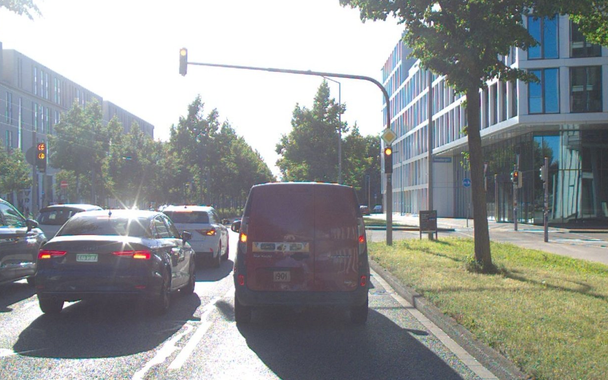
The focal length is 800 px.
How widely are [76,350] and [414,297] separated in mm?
5985

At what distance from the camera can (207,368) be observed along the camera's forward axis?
294 inches

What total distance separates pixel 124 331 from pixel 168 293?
1666 mm

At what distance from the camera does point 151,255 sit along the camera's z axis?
35.2ft

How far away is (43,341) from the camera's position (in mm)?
9120

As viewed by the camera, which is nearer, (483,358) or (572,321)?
(483,358)

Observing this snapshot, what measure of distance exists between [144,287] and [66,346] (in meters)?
1.99

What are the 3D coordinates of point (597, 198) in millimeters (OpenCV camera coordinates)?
(20662, 534, 56026)

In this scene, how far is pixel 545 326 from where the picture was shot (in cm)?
911

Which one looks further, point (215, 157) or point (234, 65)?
point (215, 157)

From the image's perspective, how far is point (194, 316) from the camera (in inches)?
433

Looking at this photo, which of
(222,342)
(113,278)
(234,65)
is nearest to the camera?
(222,342)

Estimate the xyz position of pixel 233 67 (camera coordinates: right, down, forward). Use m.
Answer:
(-2.36, -3.89, 26.79)

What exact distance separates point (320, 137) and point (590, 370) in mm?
63338

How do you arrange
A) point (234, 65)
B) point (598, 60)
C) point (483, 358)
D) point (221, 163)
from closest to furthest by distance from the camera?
point (483, 358)
point (234, 65)
point (598, 60)
point (221, 163)

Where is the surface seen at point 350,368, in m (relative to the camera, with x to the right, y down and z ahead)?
(0.44, 1.61, 7.52)

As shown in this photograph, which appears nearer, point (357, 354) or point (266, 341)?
point (357, 354)

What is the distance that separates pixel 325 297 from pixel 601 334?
127 inches

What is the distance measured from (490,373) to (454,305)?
3534 mm

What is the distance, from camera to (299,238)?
32.7 feet

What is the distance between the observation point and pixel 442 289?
42.6 ft

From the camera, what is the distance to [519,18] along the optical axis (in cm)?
1641

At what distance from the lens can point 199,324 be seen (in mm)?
10258
